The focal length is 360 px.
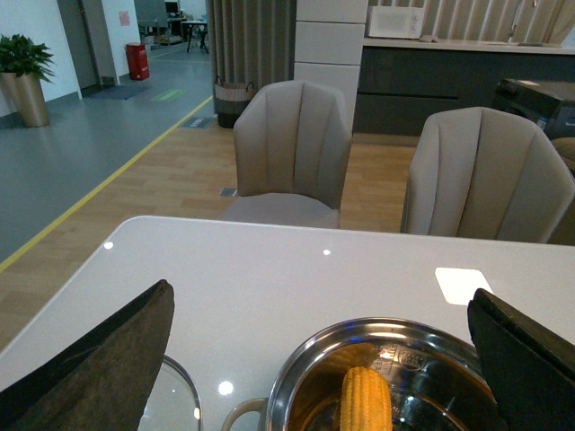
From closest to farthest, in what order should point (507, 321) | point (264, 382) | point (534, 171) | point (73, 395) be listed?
point (73, 395) → point (507, 321) → point (264, 382) → point (534, 171)

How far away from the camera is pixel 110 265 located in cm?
68.0

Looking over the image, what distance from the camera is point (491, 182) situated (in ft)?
3.77

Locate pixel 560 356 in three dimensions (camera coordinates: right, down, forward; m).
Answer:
(0.055, 0.028, 0.072)

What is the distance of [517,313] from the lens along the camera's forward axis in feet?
0.28

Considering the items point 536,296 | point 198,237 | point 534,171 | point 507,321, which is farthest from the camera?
point 534,171

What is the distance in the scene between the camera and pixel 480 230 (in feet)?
3.97

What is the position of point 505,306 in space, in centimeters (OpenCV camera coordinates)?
(5.5, 2.2, 8.9)

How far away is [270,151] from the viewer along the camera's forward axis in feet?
4.92

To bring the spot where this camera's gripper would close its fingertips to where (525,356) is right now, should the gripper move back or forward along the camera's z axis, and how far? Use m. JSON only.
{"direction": "back", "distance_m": 0.023}

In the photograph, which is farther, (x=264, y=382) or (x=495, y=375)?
(x=264, y=382)

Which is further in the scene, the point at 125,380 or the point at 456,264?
the point at 456,264

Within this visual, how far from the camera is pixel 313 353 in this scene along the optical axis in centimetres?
34.2

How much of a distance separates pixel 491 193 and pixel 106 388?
1300 millimetres

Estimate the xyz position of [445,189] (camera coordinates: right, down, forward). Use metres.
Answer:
(0.512, -0.103, 1.153)

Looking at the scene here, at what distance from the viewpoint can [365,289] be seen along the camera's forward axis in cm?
63.1

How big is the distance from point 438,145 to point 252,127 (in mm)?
694

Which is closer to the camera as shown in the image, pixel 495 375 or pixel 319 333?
pixel 495 375

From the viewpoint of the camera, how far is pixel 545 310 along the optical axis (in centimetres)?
59.3

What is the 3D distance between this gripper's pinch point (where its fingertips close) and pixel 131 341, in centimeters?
4.9

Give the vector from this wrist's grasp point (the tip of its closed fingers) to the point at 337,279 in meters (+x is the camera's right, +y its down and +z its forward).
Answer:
(0.083, 0.086, 0.552)

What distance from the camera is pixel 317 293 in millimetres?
622

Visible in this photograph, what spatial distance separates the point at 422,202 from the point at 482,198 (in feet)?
0.73

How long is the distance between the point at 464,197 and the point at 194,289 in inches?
37.81

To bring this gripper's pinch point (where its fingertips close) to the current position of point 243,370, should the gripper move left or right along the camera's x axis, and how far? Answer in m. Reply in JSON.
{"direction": "left", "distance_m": 0.068}

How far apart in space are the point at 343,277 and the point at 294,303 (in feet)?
0.37

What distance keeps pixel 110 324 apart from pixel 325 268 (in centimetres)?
61.7
